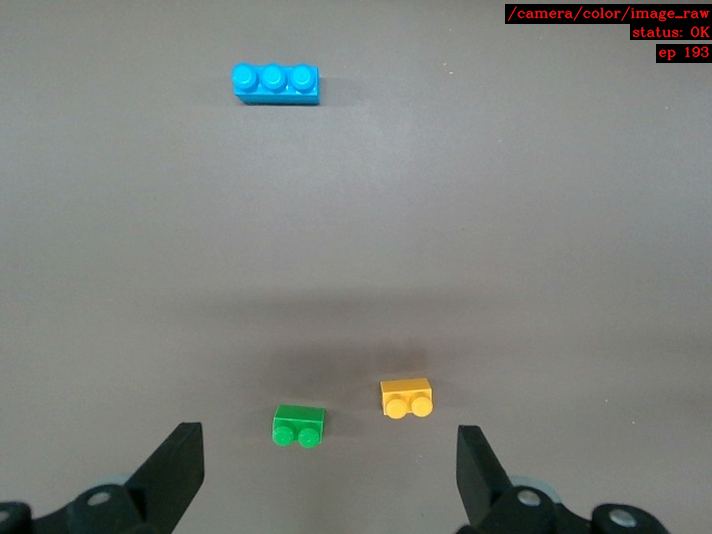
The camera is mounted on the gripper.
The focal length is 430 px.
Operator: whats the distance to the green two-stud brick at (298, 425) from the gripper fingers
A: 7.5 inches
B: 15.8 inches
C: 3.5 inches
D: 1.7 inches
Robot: B
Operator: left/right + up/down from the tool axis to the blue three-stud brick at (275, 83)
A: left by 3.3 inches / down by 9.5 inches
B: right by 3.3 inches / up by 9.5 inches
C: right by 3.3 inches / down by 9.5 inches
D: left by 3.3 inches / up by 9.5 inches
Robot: D
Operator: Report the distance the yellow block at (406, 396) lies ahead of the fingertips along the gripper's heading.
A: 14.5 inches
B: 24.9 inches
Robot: A
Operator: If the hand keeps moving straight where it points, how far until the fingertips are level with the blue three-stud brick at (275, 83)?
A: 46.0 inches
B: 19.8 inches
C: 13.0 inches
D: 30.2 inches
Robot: C
